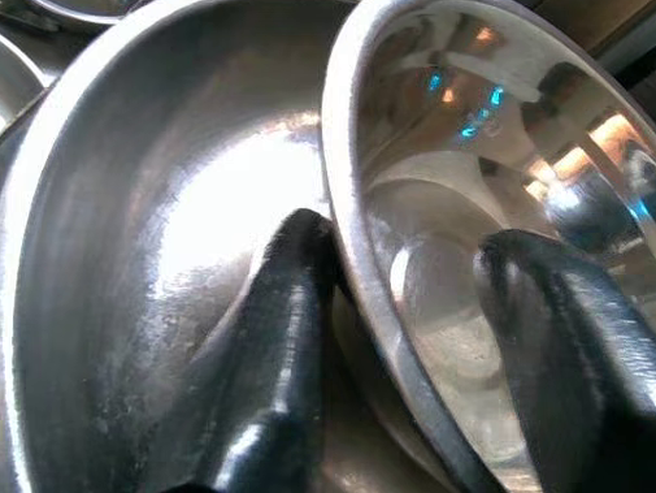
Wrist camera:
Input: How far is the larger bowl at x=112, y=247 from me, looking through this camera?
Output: Approx. 9.8 cm
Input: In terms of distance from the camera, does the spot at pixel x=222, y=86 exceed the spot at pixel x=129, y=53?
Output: Yes
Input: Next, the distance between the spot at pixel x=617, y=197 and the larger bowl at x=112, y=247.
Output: Approx. 14.9 cm
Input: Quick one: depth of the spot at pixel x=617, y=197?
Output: Approx. 16.3 cm
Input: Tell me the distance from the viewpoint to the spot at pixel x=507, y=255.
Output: Approx. 8.7 cm
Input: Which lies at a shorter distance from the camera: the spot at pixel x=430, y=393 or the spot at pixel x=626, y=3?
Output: The spot at pixel x=430, y=393
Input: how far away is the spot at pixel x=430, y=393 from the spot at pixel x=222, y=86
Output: Approx. 8.7 cm
